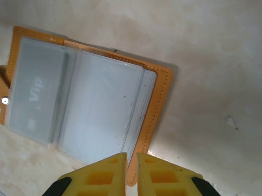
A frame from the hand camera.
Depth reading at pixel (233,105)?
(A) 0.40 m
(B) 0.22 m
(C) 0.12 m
C
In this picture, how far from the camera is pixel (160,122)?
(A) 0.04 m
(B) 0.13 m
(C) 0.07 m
B
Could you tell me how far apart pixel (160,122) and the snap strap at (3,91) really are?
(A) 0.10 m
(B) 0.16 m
B
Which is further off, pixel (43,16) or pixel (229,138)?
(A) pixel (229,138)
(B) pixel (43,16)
B
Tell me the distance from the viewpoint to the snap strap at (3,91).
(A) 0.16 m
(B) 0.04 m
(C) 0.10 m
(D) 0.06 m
A
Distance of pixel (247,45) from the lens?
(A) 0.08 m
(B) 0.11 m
B
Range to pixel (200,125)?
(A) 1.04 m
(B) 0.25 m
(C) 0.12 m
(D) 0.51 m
C
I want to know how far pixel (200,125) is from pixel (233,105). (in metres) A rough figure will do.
0.03 m.
